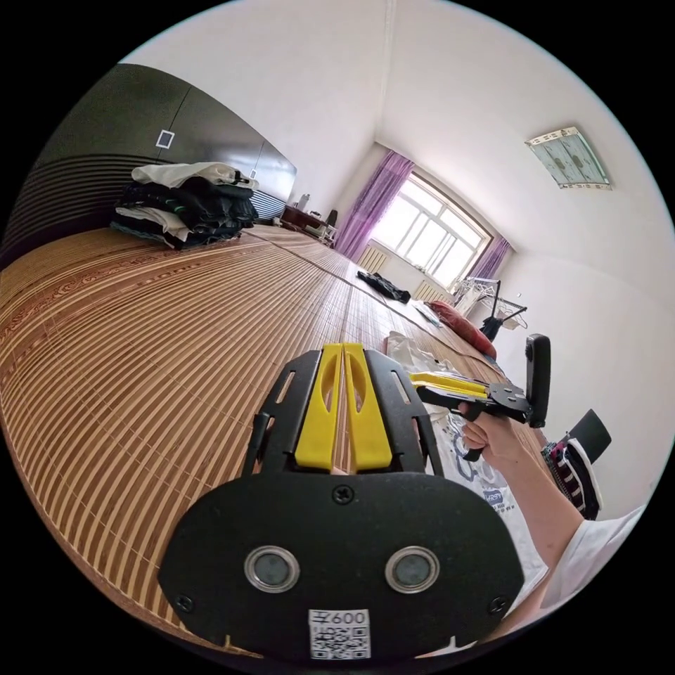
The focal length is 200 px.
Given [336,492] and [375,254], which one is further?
[375,254]

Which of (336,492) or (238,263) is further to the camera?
(238,263)

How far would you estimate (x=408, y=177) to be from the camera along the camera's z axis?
10.050 ft

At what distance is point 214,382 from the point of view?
0.234 metres

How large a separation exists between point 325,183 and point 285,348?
126.18 inches

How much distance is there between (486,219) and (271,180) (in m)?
4.279

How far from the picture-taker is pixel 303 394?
0.087m

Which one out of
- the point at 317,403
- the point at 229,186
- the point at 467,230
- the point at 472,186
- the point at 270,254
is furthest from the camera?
the point at 467,230

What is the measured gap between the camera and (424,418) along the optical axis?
75 mm

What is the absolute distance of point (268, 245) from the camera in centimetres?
82.8

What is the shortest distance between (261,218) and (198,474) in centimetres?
181.5

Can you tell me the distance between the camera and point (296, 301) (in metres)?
0.541

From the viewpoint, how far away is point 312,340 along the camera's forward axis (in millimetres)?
438

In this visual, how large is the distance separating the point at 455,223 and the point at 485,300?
186.7 centimetres

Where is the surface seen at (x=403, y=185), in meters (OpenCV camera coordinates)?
(1.244, -3.171, 3.083)

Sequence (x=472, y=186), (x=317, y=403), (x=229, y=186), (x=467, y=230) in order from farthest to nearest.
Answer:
(x=467, y=230) > (x=472, y=186) > (x=229, y=186) > (x=317, y=403)

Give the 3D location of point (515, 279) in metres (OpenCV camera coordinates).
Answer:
(3.600, -1.358, 3.022)

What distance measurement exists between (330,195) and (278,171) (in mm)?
2023

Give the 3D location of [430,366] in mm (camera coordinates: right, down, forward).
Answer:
(305, 71, 632)

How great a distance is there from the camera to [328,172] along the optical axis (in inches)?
88.61

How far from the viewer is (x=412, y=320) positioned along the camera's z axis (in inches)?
40.05

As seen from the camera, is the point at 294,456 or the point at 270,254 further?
the point at 270,254

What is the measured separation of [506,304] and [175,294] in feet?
13.656
